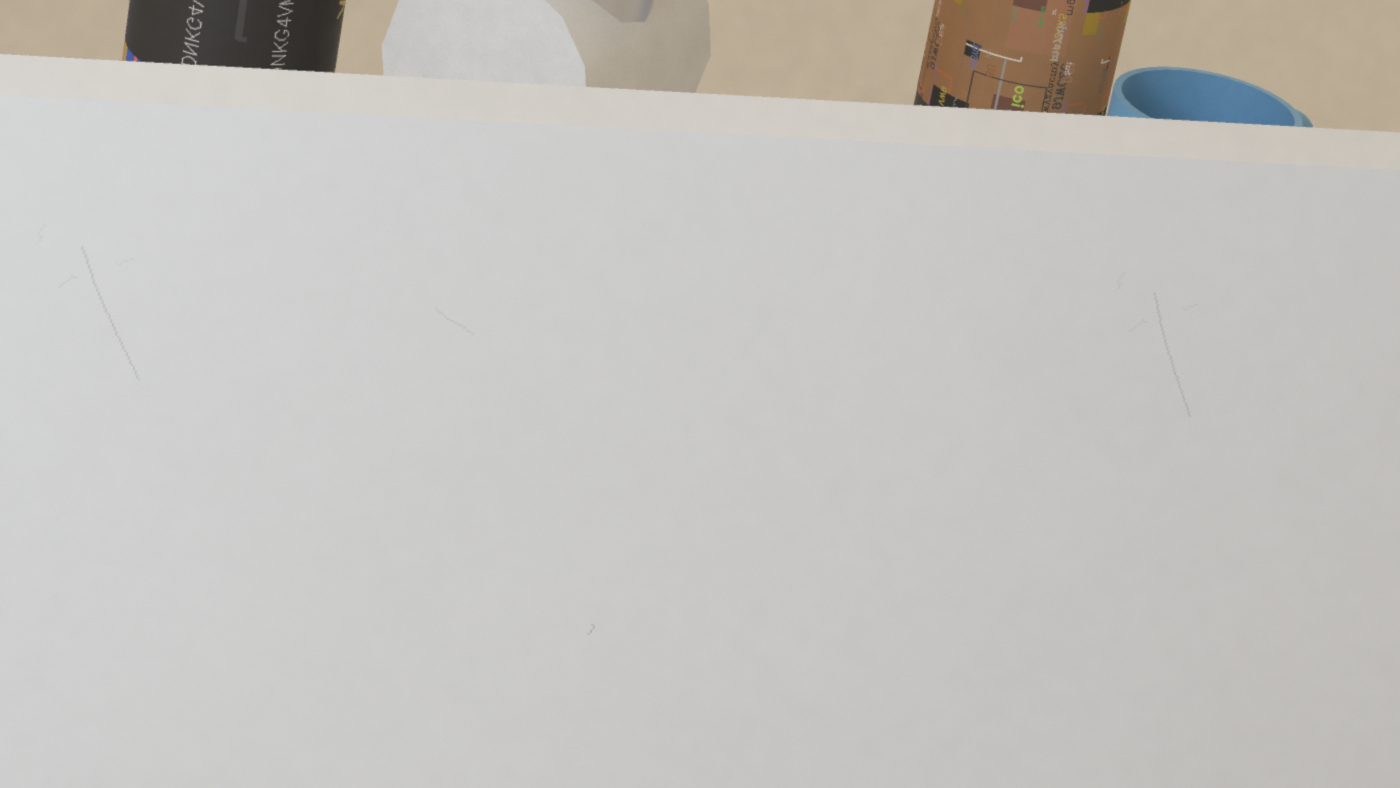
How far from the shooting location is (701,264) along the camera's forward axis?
0.94m

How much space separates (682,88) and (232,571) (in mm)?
735

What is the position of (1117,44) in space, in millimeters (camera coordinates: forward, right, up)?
(1872, 165, 138)

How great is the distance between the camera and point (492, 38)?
1602 millimetres

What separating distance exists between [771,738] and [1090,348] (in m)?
0.11

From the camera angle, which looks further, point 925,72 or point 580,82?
point 925,72

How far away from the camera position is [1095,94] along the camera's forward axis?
1872mm

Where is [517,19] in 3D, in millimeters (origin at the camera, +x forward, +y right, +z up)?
(1595, -61, 126)

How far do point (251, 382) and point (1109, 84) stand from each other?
99.3cm

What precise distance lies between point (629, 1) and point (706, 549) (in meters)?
0.66

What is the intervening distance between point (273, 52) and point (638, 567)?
0.73 meters

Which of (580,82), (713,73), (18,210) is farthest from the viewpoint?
(713,73)

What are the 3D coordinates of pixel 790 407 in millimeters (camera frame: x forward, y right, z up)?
(962, 18, -3)

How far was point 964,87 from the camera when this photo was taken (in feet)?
6.12

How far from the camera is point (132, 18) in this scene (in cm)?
168.4

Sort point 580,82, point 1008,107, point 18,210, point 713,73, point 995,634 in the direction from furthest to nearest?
1. point 713,73
2. point 1008,107
3. point 580,82
4. point 995,634
5. point 18,210

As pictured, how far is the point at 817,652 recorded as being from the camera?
3.252 ft

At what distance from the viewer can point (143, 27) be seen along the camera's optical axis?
1.68 m

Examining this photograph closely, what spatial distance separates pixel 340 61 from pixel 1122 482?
10.169 feet

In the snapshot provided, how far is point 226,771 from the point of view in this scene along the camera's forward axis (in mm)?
966

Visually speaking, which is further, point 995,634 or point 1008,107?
point 1008,107

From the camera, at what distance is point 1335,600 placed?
1021 mm

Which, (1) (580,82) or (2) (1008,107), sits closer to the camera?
(1) (580,82)
